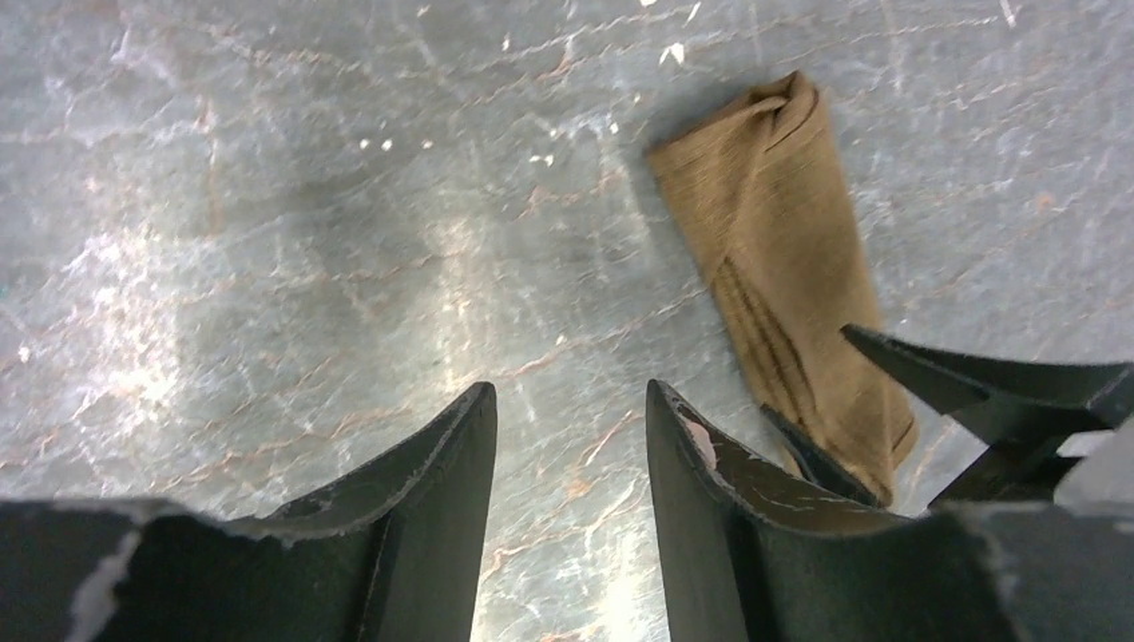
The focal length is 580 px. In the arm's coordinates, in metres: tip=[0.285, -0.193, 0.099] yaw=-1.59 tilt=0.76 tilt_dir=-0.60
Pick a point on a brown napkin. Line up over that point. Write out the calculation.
Brown napkin: pixel (749, 173)
Where the gripper would land: (463, 317)
Gap right in the image ≈ 0.116 m
Gap up in the image ≈ 0.053 m
Image right, in the arm's axes = (cos(yaw), sin(yaw)) = (cos(-1.59), sin(-1.59)) = (-0.019, -1.000)
Image up, in the arm's axes = (-sin(yaw), cos(yaw)) = (1.000, -0.019)
Move = gap right × image right + gap up × image up = 0.116 × (-0.019, -1.000) + 0.053 × (1.000, -0.019) = (0.051, -0.117) m
Goal = tip + move = (0.285, -0.193) + (0.051, -0.117) = (0.336, -0.310) m
Length of the move = √(0.051² + (-0.117)²) = 0.128 m
Lined up to begin with (within 0.02 m)? 0.128 ≥ 0.02, so no
